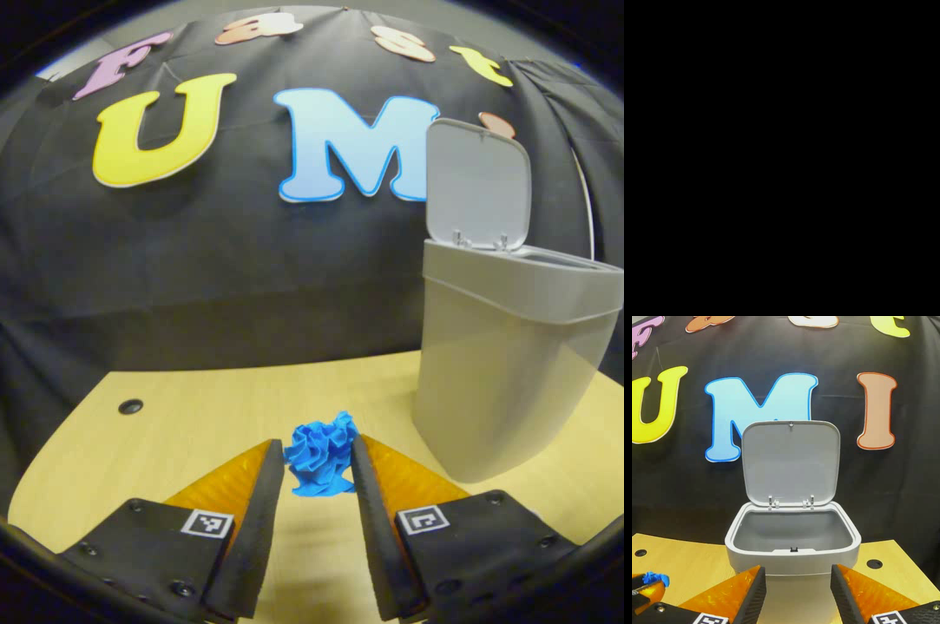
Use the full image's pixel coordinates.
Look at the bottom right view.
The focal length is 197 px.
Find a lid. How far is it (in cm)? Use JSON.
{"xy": [790, 460], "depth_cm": 37.4}
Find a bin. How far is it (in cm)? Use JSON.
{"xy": [793, 590], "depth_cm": 25.5}
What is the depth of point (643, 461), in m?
0.538
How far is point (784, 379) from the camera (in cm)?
49.8
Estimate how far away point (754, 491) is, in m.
0.396
